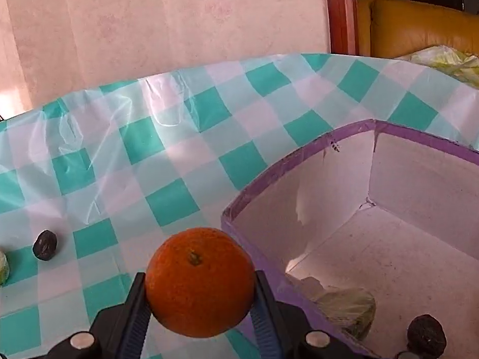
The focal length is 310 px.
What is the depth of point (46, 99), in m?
0.83
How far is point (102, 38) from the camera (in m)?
0.84
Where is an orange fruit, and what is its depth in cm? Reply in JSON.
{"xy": [198, 286], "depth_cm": 9.8}
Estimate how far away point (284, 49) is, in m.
0.67
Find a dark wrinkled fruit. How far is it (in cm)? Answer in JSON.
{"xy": [425, 332], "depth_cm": 18.5}
